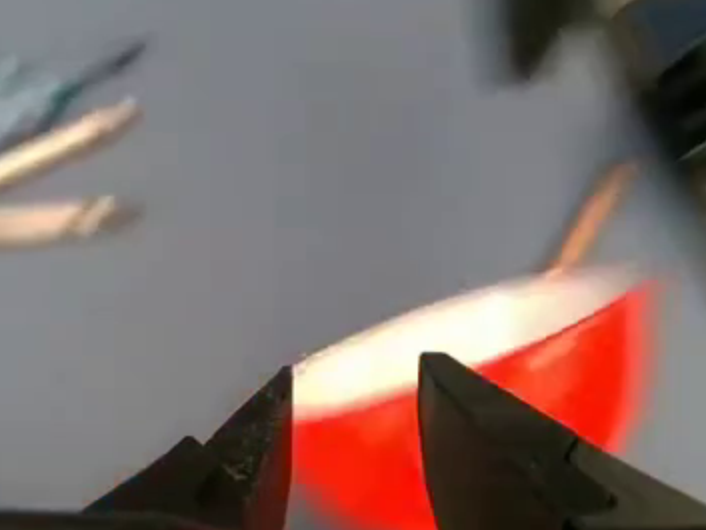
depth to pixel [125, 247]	259 millimeters
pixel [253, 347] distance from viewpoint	255 millimeters
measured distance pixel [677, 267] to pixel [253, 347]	196 millimeters
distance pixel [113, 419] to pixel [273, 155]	132 millimeters
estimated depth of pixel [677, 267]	310 millimeters
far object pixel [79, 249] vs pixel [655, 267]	pixel [655, 267]
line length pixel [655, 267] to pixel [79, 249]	253 millimeters
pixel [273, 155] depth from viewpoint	288 millimeters
